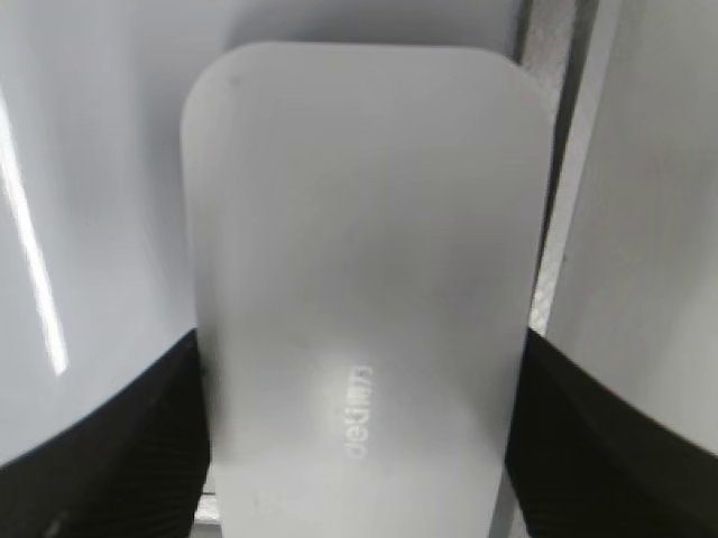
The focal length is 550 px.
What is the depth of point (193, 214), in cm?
9.6
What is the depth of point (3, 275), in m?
0.14
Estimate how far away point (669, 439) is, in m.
0.08
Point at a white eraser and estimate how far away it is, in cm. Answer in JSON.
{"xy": [359, 224], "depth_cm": 9.5}
